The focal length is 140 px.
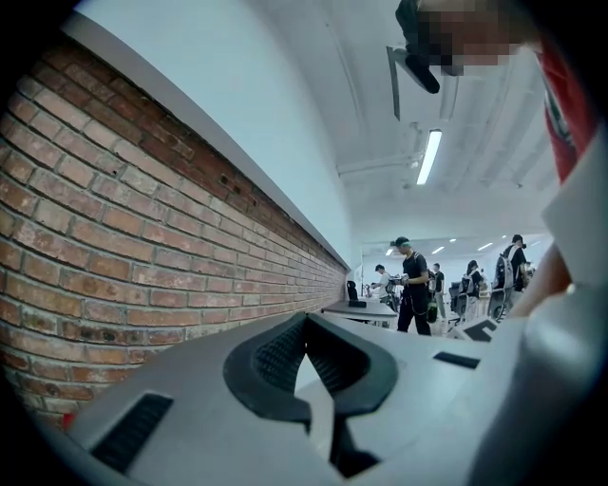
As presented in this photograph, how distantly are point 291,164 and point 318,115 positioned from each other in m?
1.354

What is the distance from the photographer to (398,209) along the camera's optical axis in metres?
3.116

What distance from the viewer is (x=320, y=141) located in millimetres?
1380

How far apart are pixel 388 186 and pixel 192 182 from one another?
349.8 centimetres

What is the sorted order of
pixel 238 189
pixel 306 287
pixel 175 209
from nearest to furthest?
pixel 175 209
pixel 238 189
pixel 306 287

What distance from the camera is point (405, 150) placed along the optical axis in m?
1.981

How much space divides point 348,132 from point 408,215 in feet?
7.912

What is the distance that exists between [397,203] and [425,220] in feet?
2.587

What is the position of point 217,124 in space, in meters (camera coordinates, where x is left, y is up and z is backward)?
(0.270, 0.368, -0.330)

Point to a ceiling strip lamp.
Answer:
[430,156]

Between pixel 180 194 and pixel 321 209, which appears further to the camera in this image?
pixel 321 209

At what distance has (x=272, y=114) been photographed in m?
0.580

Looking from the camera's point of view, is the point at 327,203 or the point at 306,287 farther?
the point at 327,203

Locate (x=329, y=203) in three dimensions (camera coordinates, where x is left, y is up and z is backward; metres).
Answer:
(-0.272, 0.425, -1.511)

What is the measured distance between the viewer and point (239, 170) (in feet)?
1.768

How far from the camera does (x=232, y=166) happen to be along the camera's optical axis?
550 mm

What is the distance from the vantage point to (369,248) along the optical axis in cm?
402.8

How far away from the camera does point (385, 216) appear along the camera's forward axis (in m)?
3.218
